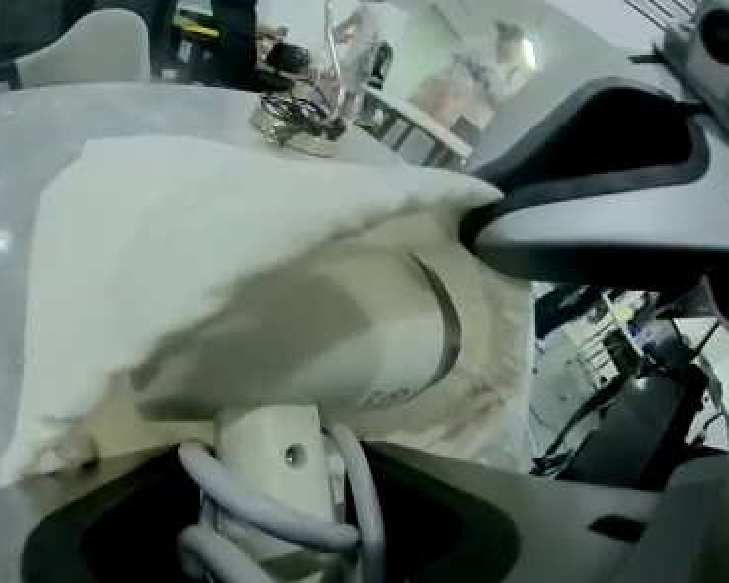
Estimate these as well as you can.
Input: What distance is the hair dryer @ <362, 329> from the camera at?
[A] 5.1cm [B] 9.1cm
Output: B
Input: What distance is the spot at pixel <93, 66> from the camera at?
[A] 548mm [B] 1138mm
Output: A
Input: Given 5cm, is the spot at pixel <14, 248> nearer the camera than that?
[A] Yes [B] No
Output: B
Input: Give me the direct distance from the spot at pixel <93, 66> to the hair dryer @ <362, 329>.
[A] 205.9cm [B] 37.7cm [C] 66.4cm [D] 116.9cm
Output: D
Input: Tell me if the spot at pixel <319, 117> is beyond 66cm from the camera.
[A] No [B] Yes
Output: A
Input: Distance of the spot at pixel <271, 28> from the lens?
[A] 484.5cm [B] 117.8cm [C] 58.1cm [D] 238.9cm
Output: D
